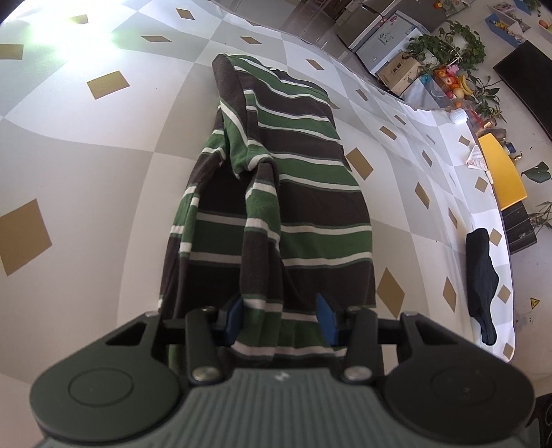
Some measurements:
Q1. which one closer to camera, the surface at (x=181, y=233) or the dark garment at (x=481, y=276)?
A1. surface at (x=181, y=233)

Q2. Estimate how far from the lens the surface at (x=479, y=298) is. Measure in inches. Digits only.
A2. 14.4

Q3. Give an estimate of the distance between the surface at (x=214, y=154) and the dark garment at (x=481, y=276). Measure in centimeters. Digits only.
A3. 54.8

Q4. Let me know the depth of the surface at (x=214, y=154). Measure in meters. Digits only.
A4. 0.192

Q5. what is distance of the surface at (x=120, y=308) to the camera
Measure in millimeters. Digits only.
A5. 130

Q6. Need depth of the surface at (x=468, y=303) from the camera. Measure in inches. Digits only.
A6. 14.9

